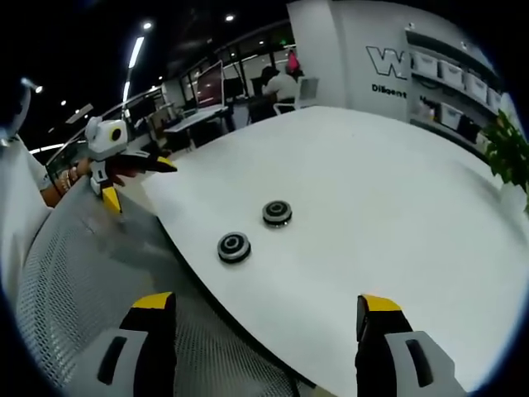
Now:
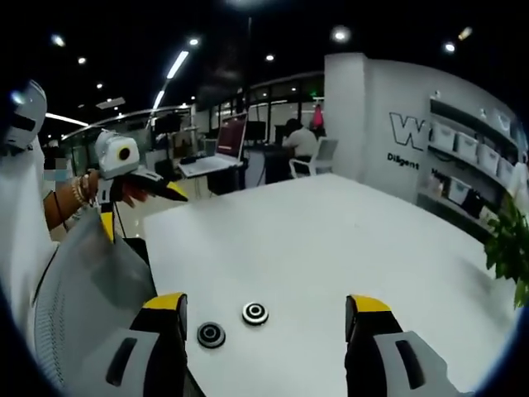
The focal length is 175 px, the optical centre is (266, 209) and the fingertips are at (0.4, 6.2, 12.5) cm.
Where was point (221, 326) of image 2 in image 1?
[244, 233]
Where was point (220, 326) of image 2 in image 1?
[242, 233]
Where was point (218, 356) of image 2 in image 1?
[244, 272]
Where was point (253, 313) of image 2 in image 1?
[274, 210]
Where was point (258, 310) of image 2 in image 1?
[279, 207]
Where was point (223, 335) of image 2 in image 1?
[247, 243]
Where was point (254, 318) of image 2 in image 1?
[276, 216]
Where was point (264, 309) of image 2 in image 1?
[286, 206]
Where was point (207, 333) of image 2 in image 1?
[229, 244]
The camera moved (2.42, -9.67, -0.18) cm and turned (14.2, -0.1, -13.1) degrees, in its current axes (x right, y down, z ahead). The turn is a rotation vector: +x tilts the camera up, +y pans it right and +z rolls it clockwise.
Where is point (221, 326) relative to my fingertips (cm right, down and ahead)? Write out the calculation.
Same point in image 1: (244, 233)
Lens distortion: too large to triangulate
Estimated depth ≈ 23.1 cm
Right of the camera ≈ -7.3 cm
Down from the camera ≈ 18.8 cm
From the fingertips = (right, down, depth) − fingertips = (-7.3, 18.8, 23.1) − (0.4, 6.2, 12.5) = (-7.7, 12.6, 10.6) cm
Between the fingers? no
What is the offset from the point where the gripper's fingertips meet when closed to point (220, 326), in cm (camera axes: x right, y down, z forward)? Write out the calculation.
Same point in image 1: (242, 233)
Lens distortion: too large to triangulate
Estimated depth ≈ 21.5 cm
Right of the camera ≈ -7.0 cm
Down from the camera ≈ 17.5 cm
From the fingertips = (right, down, depth) − fingertips = (-7.0, 17.5, 21.5) − (0.4, 6.2, 12.5) = (-7.4, 11.3, 9.0) cm
Between the fingers? no
